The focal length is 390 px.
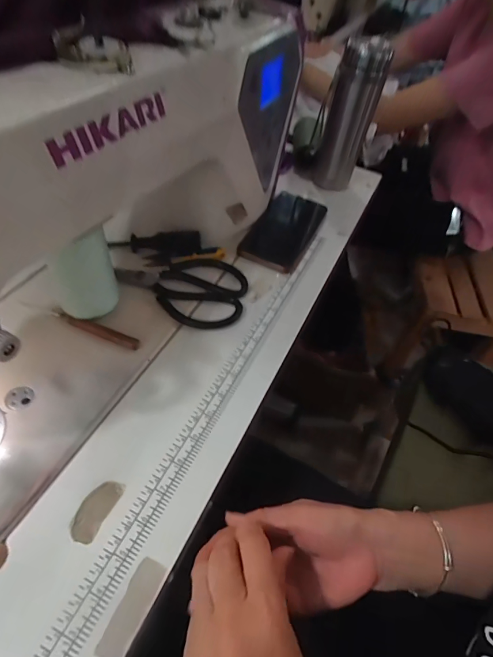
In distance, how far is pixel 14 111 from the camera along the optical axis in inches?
8.99

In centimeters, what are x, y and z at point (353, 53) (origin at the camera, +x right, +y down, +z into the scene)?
(14.4, -36.8, 52.4)

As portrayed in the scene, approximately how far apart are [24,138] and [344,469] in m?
1.043

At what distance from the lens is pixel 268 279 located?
1.584 feet

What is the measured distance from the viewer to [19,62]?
0.834ft

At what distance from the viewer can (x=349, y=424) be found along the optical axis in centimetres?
118.6

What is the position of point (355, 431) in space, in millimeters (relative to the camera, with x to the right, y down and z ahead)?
(325, 309, 1174)

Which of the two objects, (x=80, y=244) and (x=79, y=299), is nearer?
(x=80, y=244)

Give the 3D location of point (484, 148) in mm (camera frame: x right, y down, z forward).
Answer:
(512, -387, 843)

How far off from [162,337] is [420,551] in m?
0.296

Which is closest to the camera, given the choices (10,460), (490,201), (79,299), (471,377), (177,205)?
(10,460)

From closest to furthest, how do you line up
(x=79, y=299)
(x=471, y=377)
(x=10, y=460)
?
1. (x=10, y=460)
2. (x=79, y=299)
3. (x=471, y=377)

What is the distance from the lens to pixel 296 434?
110.1 centimetres

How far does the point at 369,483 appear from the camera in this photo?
104.0 cm

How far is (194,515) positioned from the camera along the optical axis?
305 millimetres

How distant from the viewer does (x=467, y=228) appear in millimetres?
950

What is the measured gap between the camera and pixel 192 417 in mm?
356

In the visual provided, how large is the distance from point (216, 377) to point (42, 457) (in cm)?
16.2

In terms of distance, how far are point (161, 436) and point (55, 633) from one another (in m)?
0.145

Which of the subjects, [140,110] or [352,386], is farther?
[352,386]

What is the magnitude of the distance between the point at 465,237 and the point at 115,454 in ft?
3.142

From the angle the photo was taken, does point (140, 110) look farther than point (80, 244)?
No

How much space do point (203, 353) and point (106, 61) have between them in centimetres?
25.4
